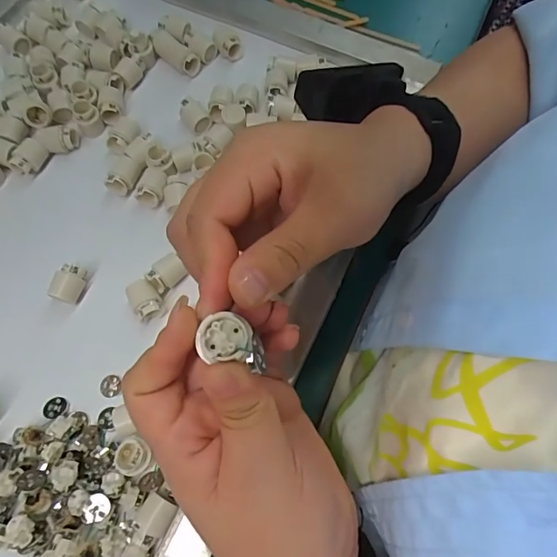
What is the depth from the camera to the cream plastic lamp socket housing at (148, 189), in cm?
33.4
